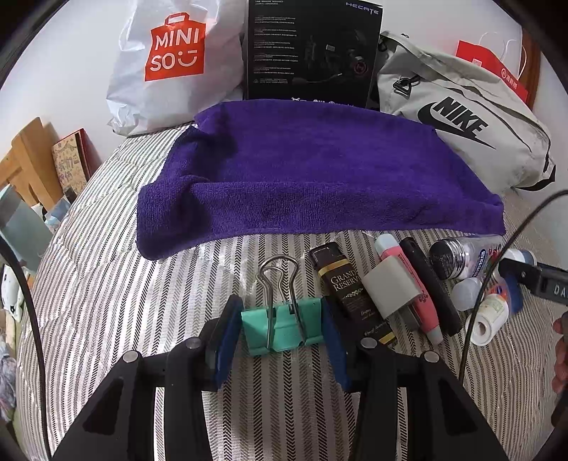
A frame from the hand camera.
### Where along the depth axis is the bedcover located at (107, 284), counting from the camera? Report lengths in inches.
About 5in.

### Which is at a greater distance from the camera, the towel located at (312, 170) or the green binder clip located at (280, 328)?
The towel.

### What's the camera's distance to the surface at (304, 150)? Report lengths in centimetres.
About 22cm.

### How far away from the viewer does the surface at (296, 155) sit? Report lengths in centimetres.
About 22cm.

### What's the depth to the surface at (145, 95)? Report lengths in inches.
About 8in.

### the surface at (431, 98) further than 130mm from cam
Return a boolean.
True

